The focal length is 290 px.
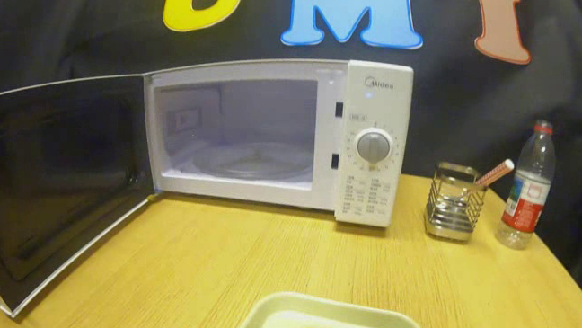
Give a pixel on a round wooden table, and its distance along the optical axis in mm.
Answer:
(182, 276), 280 mm

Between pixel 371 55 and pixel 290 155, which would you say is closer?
pixel 290 155

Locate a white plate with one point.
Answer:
[308, 321]

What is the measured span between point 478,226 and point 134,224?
0.56 meters

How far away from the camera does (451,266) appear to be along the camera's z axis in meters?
0.30

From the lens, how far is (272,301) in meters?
0.23

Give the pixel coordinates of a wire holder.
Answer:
(453, 203)

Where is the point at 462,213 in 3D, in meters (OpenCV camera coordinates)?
(0.242, 0.067, 0.362)

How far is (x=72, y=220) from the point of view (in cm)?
30.8

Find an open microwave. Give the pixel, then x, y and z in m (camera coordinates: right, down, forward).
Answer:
[366,139], at (0.087, -0.035, 0.337)

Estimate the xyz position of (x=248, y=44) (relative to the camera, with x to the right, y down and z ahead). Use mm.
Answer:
(-107, -362, 702)

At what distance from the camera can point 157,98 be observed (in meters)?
0.43

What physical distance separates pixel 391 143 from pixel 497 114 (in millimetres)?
435

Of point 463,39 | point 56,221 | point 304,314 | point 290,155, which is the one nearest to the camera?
point 304,314

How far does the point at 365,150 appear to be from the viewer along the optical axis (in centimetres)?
34.1

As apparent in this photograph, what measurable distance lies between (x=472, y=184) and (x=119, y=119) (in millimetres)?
509

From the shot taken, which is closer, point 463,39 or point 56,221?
point 56,221

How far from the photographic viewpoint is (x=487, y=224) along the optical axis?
42.0cm

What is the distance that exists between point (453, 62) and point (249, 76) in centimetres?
47.7

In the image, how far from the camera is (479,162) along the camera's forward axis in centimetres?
59.7

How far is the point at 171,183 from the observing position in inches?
18.72

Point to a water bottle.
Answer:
(527, 190)
